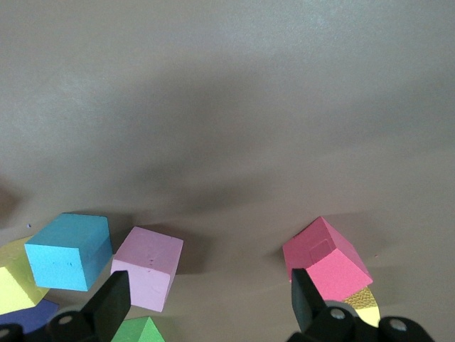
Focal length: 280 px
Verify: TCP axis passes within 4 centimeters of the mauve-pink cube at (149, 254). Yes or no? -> no
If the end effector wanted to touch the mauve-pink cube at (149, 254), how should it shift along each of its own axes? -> left by 7.5 centimeters; down by 4.6 centimeters; forward by 13.4 centimeters
